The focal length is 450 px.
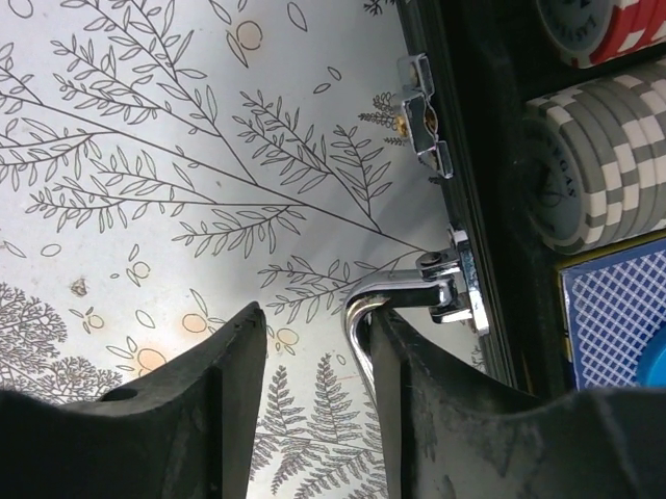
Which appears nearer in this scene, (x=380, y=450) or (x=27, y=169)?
(x=27, y=169)

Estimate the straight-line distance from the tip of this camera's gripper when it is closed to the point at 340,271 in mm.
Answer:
16

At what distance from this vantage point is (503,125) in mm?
96

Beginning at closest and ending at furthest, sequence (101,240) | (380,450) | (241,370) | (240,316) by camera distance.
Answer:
(241,370) → (240,316) → (101,240) → (380,450)

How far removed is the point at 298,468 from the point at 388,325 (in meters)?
0.109

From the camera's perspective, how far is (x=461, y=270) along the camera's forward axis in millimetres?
118

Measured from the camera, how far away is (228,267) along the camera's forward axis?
0.152 metres

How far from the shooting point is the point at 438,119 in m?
0.102

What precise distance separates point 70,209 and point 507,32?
136 millimetres

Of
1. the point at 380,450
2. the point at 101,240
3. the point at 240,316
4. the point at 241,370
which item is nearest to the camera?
the point at 241,370

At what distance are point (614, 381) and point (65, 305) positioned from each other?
0.185 m

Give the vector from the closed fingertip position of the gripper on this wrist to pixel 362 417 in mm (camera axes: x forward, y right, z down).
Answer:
(31, 17, 47)

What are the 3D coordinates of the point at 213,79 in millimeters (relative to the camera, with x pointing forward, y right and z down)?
(129, -34, -49)

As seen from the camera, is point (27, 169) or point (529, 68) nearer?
point (529, 68)

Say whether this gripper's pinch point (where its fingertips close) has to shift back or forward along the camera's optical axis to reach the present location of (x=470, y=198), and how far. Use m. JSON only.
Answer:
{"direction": "back", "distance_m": 0.041}

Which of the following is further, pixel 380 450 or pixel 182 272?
pixel 380 450

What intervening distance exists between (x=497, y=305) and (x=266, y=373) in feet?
0.298

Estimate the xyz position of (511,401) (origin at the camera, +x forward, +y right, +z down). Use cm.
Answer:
(7.1, 2.8, 2.4)

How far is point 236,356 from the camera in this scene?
0.097 metres

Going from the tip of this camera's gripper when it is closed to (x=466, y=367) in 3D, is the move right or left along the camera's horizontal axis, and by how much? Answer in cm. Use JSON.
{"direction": "right", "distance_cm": 3.2}

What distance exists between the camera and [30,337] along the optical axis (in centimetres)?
16.0

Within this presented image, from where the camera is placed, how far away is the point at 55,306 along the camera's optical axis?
156 millimetres

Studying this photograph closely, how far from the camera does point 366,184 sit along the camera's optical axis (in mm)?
143

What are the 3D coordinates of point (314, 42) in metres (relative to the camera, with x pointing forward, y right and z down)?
(0.126, -0.005, -0.058)

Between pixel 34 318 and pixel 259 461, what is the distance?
105mm

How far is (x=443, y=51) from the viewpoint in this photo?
0.314 ft

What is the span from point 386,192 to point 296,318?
5.5 cm
